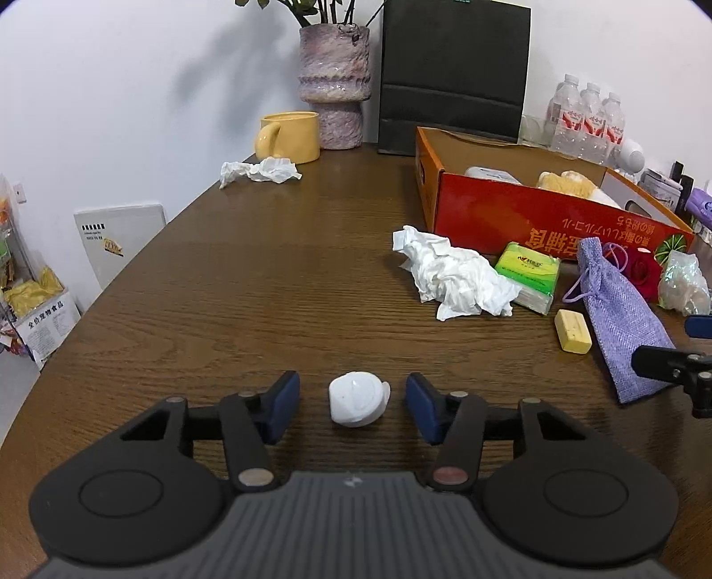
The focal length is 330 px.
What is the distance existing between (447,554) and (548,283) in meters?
0.22

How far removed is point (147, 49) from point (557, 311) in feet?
3.08

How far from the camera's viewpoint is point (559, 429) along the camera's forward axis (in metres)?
0.08

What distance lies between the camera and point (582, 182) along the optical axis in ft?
1.10

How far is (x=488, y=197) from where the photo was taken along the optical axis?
0.794 ft

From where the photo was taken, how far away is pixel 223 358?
185 millimetres

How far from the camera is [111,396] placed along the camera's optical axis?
15.5cm

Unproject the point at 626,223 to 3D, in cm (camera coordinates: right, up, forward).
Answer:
(26.0, 7.2, 23.3)

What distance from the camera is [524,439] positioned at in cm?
7.1

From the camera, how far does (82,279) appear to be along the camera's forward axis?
984mm

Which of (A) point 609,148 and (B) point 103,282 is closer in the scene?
(A) point 609,148

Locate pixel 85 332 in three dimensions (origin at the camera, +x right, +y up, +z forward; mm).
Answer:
(-209, -26, 194)

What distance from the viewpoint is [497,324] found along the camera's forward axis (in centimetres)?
21.0

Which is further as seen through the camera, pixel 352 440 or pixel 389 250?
pixel 389 250

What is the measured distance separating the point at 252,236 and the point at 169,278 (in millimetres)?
90

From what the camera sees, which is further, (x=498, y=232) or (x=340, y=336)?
(x=498, y=232)

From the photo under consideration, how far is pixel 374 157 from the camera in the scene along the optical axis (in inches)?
20.66

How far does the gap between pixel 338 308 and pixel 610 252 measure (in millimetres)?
260

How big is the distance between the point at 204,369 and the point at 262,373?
36 mm

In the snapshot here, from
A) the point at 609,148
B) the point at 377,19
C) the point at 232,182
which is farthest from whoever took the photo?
the point at 609,148

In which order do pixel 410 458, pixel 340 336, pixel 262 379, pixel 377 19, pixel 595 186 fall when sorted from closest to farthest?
pixel 410 458, pixel 262 379, pixel 340 336, pixel 595 186, pixel 377 19

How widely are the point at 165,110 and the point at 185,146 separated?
0.11 meters

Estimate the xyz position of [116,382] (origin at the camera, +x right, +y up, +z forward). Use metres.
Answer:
(-0.148, -0.052, 0.163)
